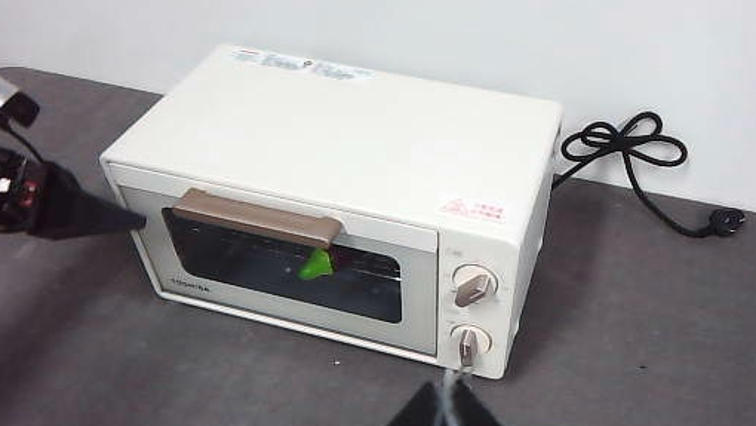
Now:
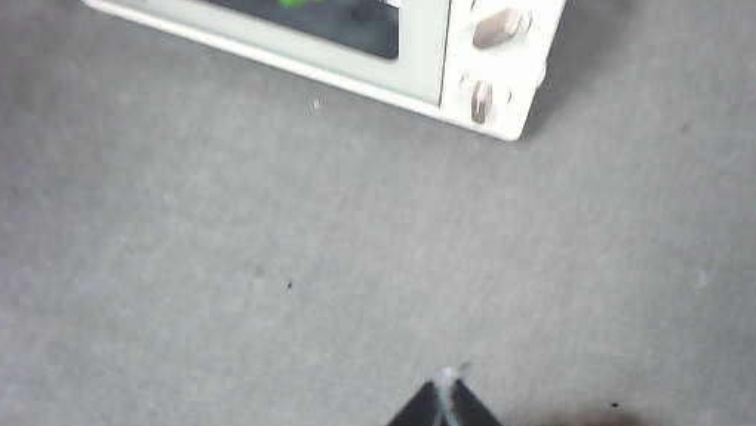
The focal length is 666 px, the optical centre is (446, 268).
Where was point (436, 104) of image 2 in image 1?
[433, 355]
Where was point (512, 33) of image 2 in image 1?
[483, 292]
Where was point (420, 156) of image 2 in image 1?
hidden
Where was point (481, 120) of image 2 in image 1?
[469, 362]
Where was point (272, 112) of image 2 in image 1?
[300, 370]
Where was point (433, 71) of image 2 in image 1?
[429, 329]
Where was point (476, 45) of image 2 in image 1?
[458, 303]
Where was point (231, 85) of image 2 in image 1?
[269, 351]
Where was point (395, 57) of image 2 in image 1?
[399, 320]
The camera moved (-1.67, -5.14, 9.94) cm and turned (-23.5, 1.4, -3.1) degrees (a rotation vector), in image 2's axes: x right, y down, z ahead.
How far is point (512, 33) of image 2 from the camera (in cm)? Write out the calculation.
Match in image 1: (483, 292)
Lens distortion: small
With the camera's turn undone = (483, 292) rotated by (23.5, -1.4, 3.1) degrees = (475, 9)
Shift in x = 475 − 512 = -37 px
Pixels from centre = 475 − 446 = 29 px
Depth = (focal length × move right − pixels from centre × move ahead) / shift = (666 × (-1.67) − 29 × 9.94) / (-37) = (-1112.22 − 288.26) / (-37) = -1400.48 / (-37) = 37.9 cm
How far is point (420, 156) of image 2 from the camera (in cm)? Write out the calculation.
Match in image 1: hidden, so can't triangulate
Depth ≈ 53.2 cm
